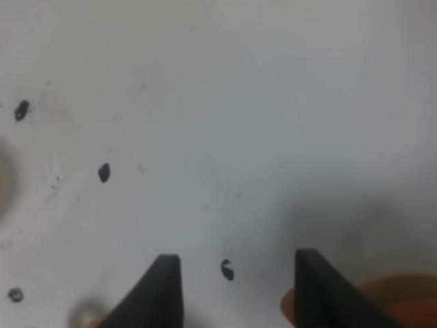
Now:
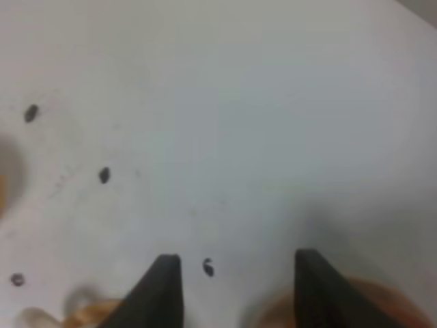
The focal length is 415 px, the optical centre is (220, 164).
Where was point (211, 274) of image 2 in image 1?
[231, 278]
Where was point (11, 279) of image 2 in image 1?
[9, 295]
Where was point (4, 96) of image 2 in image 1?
out of view
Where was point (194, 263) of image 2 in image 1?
[210, 265]
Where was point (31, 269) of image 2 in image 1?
[30, 282]
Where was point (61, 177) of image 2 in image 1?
[57, 178]
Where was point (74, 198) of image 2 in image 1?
[73, 200]
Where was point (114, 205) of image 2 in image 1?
[116, 205]
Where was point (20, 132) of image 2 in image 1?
[11, 131]
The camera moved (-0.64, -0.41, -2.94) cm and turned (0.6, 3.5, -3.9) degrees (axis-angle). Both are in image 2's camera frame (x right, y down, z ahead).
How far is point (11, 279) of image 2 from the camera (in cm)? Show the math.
In image 1: (9, 295)
Lens distortion: small
Corrected for the turn = (9, 295) rotated by (-0.6, -3.5, 3.9) degrees = (-34, 288)
Shift in x = -34 - 11 = -45 px
Pixels from centre = -34 - 220 = -254 px
Depth = (focal length * move right - pixels from centre * move ahead) / shift = (415 * (-0.64) - (-254) * (-2.94)) / (-45) = (-265.6 - 746.76) / (-45) = -1012.36 / (-45) = 22.5 cm
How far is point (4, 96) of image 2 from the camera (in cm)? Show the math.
In image 1: out of view, so can't triangulate
Depth: about 25.1 cm
